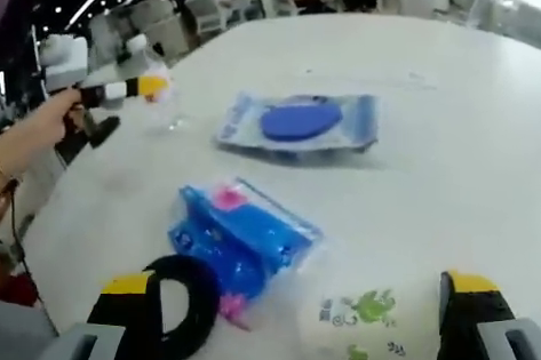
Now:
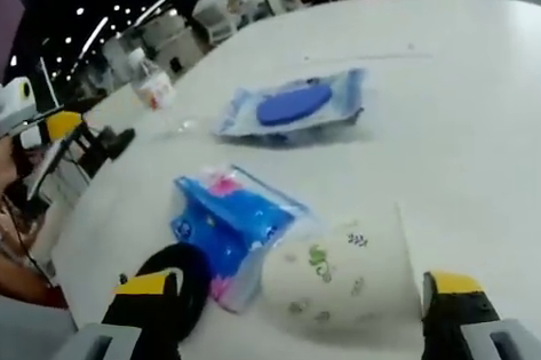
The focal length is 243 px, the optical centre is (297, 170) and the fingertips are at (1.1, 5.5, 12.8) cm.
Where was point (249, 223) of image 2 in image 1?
[262, 242]
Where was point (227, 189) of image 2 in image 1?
[233, 202]
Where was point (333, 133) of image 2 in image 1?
[342, 157]
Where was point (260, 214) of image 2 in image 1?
[272, 233]
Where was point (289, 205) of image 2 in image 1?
[301, 226]
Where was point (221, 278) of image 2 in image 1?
[231, 295]
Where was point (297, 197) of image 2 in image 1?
[309, 218]
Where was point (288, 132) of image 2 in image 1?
[298, 151]
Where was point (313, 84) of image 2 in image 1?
[320, 101]
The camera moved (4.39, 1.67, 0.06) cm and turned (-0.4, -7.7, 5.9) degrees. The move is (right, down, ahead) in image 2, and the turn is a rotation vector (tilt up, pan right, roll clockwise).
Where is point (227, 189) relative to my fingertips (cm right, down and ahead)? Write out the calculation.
Match in image 1: (233, 202)
Lens distortion: small
With the camera's turn undone = (233, 202) rotated by (0.4, 7.7, -5.9) degrees = (270, 204)
Disparity in x = 270 − 227 = 43 px
Pixels from centre = 270 − 297 = -27 px
Depth = (focal length × move right − pixels from centre × move ahead) ÷ disparity = (243 × 4.39 − (-27) × 0.06) ÷ 43 = (1066.77 − (-1.62)) ÷ 43 = 1068.39 ÷ 43 = 24.8 cm
Right of the camera ≈ -7.5 cm
Down from the camera ≈ 2.0 cm
Offset = (right, down, depth) − fingertips = (-7.5, 2.0, 24.8) − (1.1, 5.5, 12.8) = (-8.6, -3.5, 12.0) cm
Between the fingers? no
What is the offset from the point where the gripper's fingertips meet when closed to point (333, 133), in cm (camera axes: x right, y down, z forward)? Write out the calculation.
Match in image 1: (342, 157)
Lens distortion: small
With the camera's turn undone = (342, 157) rotated by (0.4, 7.7, -5.9) degrees = (375, 148)
Disparity in x = 375 − 333 = 42 px
Pixels from centre = 375 − 297 = 78 px
Depth = (focal length × move right − pixels from centre × move ahead) ÷ disparity = (243 × 4.39 − 78 × 0.06) ÷ 42 = (1066.77 − 4.68) ÷ 42 = 1062.09 ÷ 42 = 25.3 cm
Right of the camera = (x − centre x) × depth ÷ focal length = (333 − 297) × 25.3 ÷ 243 = 3.7 cm
Down from the camera = (y − centre y) × depth ÷ focal length = (133 − 170) × 25.3 ÷ 243 = -3.9 cm
Offset = (right, down, depth) − fingertips = (3.7, -3.9, 25.3) − (1.1, 5.5, 12.8) = (2.6, -9.4, 12.5) cm
Between the fingers? no
